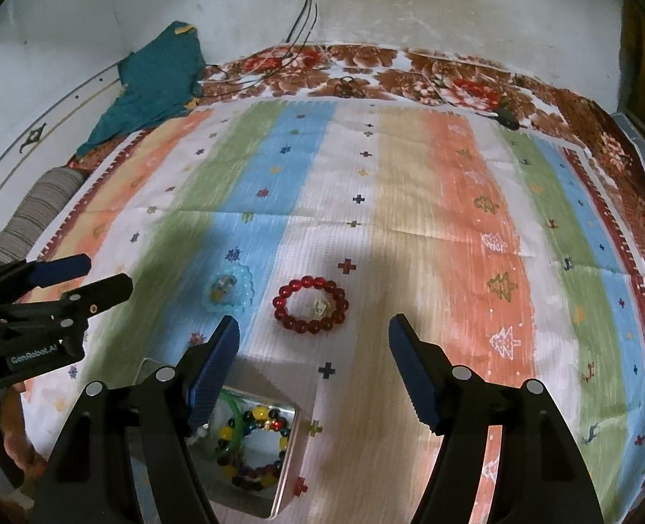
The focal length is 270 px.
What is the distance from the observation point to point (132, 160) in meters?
0.512

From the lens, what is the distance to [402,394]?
0.215 meters

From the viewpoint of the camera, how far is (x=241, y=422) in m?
0.202

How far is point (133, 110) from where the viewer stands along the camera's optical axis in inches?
23.73

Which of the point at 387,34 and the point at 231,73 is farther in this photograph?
the point at 231,73

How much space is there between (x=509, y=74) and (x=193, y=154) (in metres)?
0.978

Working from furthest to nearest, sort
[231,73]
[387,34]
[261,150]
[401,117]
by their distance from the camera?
[231,73] > [387,34] > [401,117] > [261,150]

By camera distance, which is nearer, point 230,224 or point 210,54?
point 230,224

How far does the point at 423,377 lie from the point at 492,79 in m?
0.901

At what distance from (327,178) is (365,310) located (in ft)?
0.702

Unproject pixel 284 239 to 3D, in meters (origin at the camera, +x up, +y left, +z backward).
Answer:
(0.027, 0.046, -0.325)

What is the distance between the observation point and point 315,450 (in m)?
0.190

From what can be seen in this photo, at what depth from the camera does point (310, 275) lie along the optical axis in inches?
11.61

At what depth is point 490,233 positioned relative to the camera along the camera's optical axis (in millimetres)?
308

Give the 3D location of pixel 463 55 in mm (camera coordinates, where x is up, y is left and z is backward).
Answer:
(668, -466, -595)

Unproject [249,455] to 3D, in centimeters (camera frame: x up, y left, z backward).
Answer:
(-17.2, 6.4, -18.7)

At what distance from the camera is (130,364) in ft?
0.773

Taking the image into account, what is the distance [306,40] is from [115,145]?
2.347 ft

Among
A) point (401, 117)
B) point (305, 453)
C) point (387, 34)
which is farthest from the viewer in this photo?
point (387, 34)

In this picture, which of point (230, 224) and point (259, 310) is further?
point (230, 224)

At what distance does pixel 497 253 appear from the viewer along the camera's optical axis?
0.291 m

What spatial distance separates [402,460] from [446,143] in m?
0.499

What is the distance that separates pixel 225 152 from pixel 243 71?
503 mm
